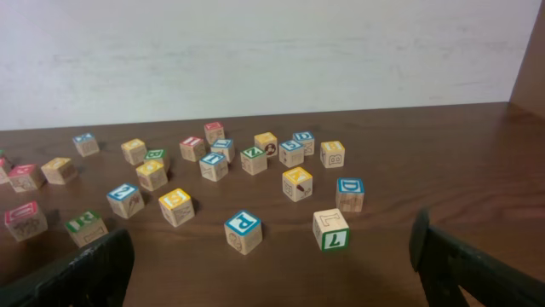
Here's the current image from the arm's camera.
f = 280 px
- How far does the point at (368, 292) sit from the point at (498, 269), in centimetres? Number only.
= 22.2
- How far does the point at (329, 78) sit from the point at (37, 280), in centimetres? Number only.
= 59.3
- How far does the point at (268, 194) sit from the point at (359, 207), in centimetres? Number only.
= 12.2
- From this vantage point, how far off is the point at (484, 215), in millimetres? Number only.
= 335
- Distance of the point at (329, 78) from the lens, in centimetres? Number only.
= 59.5
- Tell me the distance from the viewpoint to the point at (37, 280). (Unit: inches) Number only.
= 2.5
